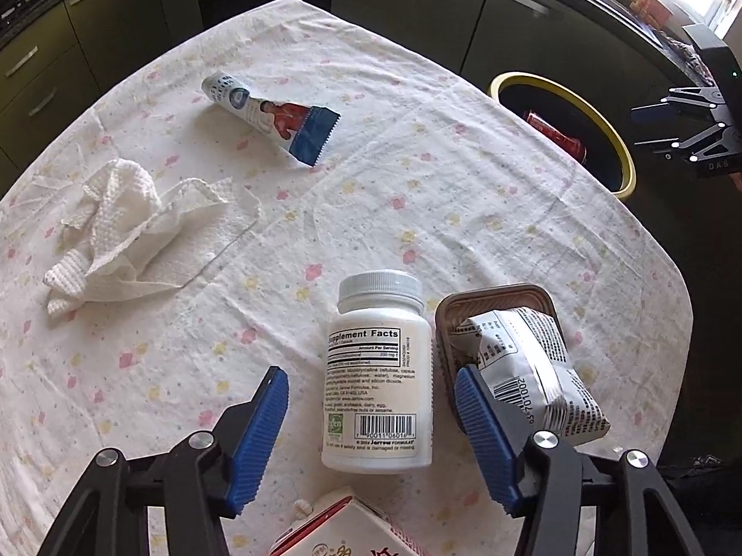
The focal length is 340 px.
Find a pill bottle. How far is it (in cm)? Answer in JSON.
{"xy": [379, 369], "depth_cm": 12.4}
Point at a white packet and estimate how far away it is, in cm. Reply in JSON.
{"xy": [531, 363], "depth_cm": 12.4}
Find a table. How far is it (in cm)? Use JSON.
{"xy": [426, 193], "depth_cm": 21.3}
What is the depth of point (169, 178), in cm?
19.8
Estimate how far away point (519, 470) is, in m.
0.065
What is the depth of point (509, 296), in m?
0.162
